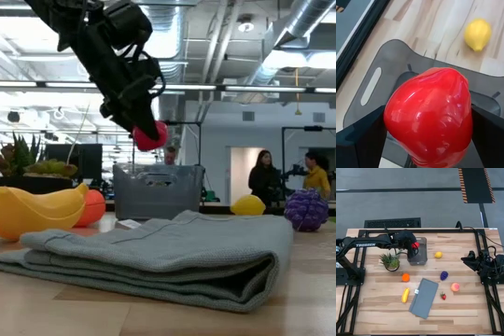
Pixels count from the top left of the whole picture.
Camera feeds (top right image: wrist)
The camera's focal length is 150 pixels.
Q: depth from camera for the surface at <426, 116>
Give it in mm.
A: 72
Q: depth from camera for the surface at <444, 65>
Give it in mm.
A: 271
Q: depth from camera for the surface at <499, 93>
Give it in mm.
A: 225
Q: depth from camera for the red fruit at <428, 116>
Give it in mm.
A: 72
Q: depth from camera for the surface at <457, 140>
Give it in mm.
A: 75
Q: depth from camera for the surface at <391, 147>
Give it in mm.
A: 231
